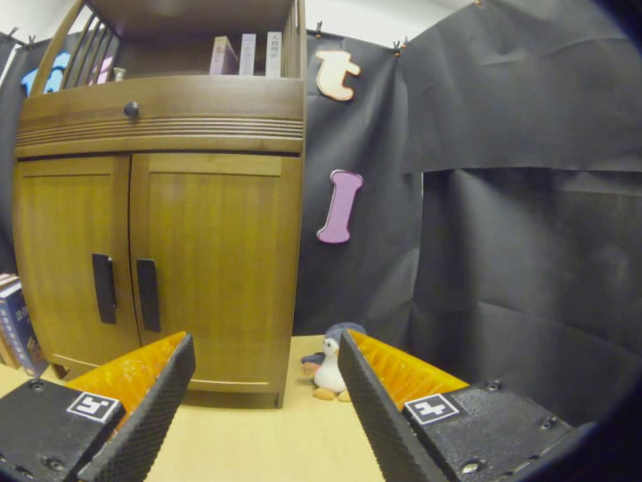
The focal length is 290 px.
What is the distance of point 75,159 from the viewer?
323 mm

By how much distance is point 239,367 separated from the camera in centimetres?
47.7

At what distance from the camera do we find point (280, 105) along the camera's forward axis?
0.406 metres

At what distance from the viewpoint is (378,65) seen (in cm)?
102.3

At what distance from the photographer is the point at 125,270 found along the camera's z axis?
1.264ft

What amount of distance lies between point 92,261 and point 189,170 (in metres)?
0.231

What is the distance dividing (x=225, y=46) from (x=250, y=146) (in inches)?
17.34

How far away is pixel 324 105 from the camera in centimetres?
96.4

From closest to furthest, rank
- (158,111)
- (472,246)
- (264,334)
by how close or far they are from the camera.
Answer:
(158,111) < (264,334) < (472,246)

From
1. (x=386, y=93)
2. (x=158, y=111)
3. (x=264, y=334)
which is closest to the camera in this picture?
(x=158, y=111)

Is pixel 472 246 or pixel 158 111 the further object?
pixel 472 246

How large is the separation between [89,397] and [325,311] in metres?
1.075

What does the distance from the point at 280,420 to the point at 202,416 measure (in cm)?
16.8

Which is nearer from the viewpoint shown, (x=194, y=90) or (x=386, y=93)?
(x=194, y=90)

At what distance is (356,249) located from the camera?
108.8 cm

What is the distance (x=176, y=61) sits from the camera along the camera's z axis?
2.073 ft

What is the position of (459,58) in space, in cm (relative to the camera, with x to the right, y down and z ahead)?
(53.1, -68.9, 70.3)

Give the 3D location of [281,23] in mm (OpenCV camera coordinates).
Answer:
(-75, -737, 608)

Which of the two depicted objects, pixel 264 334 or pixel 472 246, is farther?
pixel 472 246

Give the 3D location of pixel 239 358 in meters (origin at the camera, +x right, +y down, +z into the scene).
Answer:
(-0.141, 0.252, 0.473)

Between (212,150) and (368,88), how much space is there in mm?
926

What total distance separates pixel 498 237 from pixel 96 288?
950 mm

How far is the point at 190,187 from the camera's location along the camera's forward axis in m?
0.388
